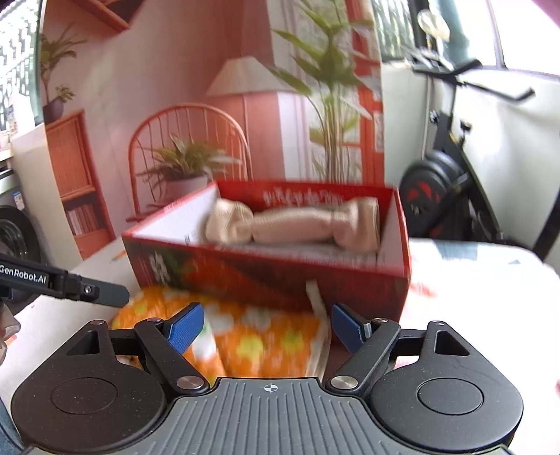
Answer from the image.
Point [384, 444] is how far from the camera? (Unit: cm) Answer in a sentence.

Relative to the camera, point [384, 444] sits at a depth of 3.5 cm.

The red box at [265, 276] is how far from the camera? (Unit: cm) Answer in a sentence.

The red box at [265, 276] is at a depth of 21.6 cm.

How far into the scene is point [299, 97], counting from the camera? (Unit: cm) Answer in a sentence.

The range from the camera to point [299, 97] is 75.5 cm.

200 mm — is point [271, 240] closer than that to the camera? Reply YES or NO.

NO

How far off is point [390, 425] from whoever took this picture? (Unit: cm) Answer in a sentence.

Point [390, 425] lies at roughly 3.9 cm from the camera.

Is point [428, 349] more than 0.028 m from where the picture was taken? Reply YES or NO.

YES

